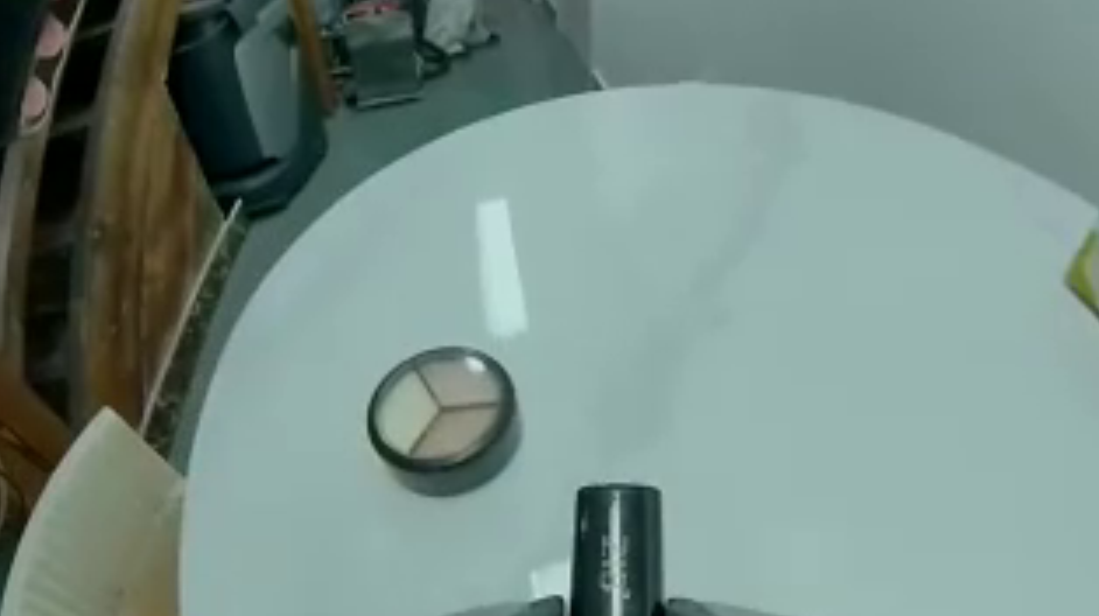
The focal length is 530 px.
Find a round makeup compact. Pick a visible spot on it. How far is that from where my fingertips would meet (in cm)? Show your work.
Where the fingertips would meet: at (591, 599), depth: about 10.7 cm
Round makeup compact: at (439, 414), depth: about 16.5 cm
Forward = object depth - fingertip depth = 16.5 - 10.7 = 5.8 cm
Right of the fingertips: about -5.3 cm
Down from the fingertips: about -3.3 cm
Distance = sqrt(forward^2 + right^2 + down^2) = sqrt(5.8^2 + (-5.3)^2 + (-3.3)^2) = 8.5 cm
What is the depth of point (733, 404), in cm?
19.1
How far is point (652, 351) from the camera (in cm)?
20.6
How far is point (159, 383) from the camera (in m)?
0.964
